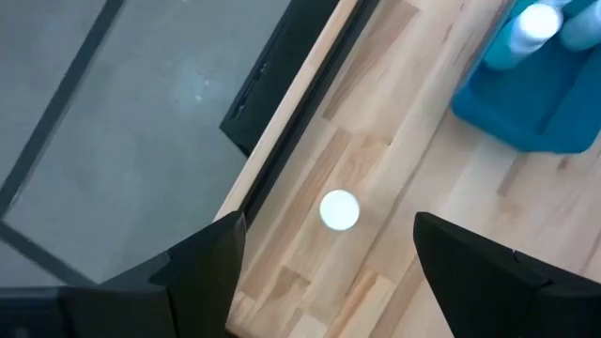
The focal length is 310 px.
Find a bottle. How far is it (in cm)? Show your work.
Position in the image: (527, 32)
Edges: (510, 22), (534, 51)
Size in the image = sqrt((534 - 510)**2 + (51 - 22)**2) = 38 px
Physical size ~ 3.8 cm
Distance from the camera = focal length * physical size / size in the image = 310 * 3.8 / 38 = 31.0 cm
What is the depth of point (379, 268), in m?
0.358
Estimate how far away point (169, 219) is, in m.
1.291
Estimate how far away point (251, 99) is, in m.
0.698
